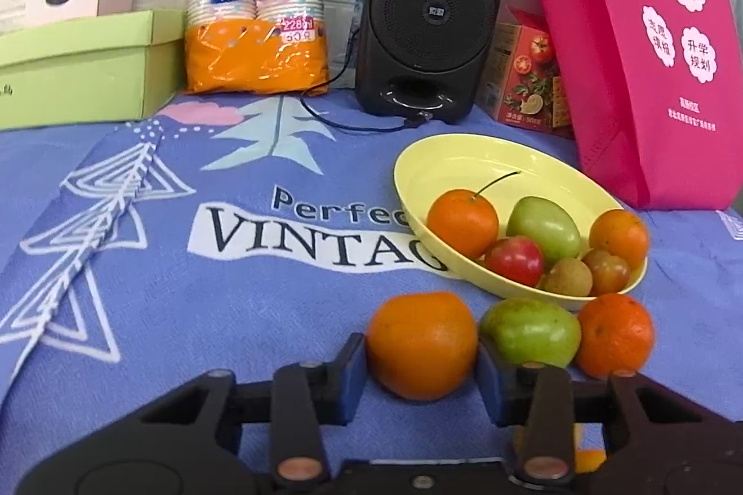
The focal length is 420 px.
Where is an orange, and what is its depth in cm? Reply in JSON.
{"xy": [422, 339], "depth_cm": 13.4}
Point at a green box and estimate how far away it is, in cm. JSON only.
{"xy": [112, 67], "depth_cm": 25.0}
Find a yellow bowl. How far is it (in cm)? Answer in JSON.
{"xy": [441, 163], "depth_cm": 31.7}
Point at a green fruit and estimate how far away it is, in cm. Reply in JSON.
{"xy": [538, 331], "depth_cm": 15.4}
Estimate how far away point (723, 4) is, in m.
0.390
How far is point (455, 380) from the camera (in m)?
0.139
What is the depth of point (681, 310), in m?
0.241
